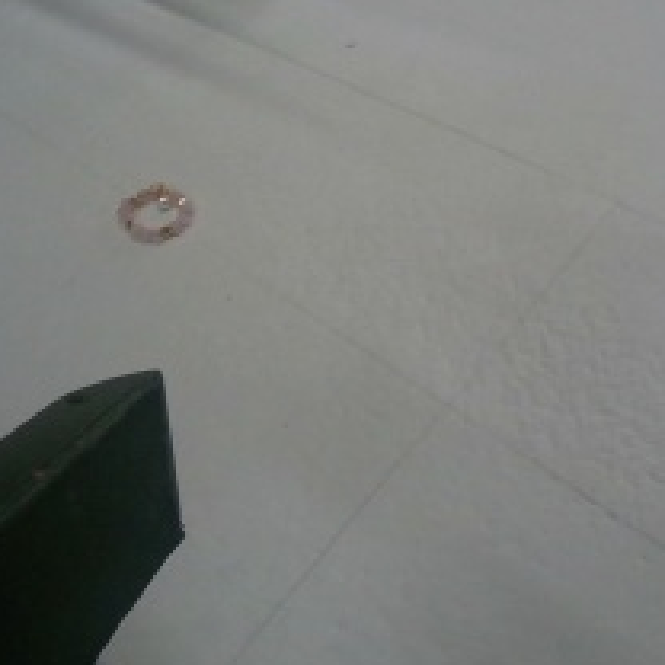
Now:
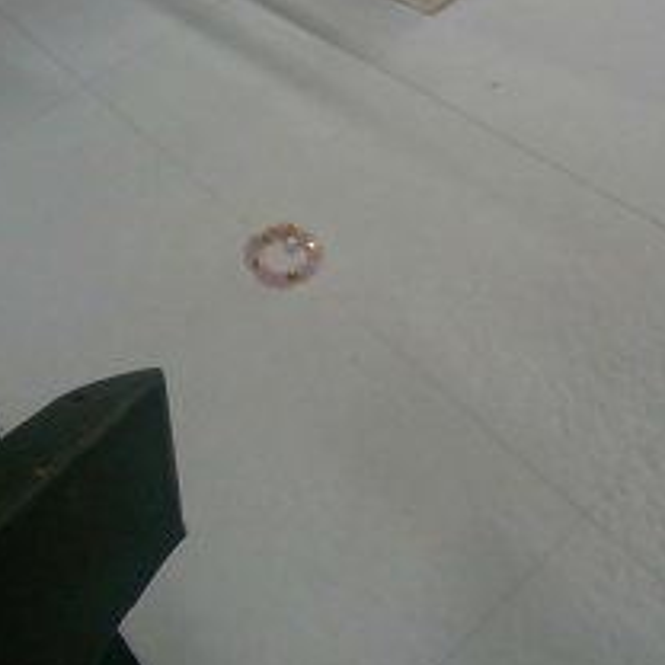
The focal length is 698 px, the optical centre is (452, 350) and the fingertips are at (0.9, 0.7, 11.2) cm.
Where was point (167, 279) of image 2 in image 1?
[42, 248]
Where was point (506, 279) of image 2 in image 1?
[368, 214]
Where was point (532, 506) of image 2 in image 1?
[399, 404]
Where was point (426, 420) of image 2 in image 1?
[300, 343]
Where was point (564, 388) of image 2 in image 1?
[424, 301]
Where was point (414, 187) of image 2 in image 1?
[278, 141]
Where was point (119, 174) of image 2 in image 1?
out of view
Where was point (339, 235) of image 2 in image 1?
[210, 191]
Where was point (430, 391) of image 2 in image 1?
[301, 318]
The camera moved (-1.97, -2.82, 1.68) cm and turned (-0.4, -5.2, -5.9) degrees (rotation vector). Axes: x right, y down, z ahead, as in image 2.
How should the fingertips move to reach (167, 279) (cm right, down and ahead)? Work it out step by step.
Match in image 1: (42, 248)
Lens distortion: small
Corrected for the turn = (42, 248) rotated by (0.4, 5.2, 5.9) degrees = (135, 211)
Parallax in y = 211 - 279 = -68 px
Pixels from centre = 211 - 350 = -139 px
Depth = (focal length * move down - pixels from centre * move ahead) / parallax = (698 * (-2.82) - (-139) * 1.68) / (-68) = (-1968.36 - (-233.52)) / (-68) = -1734.84 / (-68) = 25.5 cm
Right of the camera = (x - centre x) * depth / focal length = (167 - 452) * 25.5 / 698 = -10.4 cm
Down from the camera = (y - centre y) * depth / focal length = (279 - 350) * 25.5 / 698 = -2.6 cm
Offset = (right, down, depth) - fingertips = (-10.4, -2.6, 25.5) - (0.9, 0.7, 11.2) = (-11.3, -3.3, 14.3) cm
Between the fingers? no
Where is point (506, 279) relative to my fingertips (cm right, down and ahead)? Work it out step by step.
Match in image 1: (368, 214)
Lens distortion: small
Corrected for the turn = (368, 214) rotated by (0.4, 5.2, 5.9) degrees = (446, 205)
Parallax in y = 205 - 279 = -74 px
Pixels from centre = 205 - 350 = -145 px
Depth = (focal length * move down - pixels from centre * move ahead) / parallax = (698 * (-2.82) - (-145) * 1.68) / (-74) = (-1968.36 - (-243.6)) / (-74) = -1724.76 / (-74) = 23.3 cm
Right of the camera = (x - centre x) * depth / focal length = (506 - 452) * 23.3 / 698 = 1.8 cm
Down from the camera = (y - centre y) * depth / focal length = (279 - 350) * 23.3 / 698 = -2.4 cm
Offset = (right, down, depth) - fingertips = (1.8, -2.4, 23.3) - (0.9, 0.7, 11.2) = (0.9, -3.1, 12.1) cm
Between the fingers? no
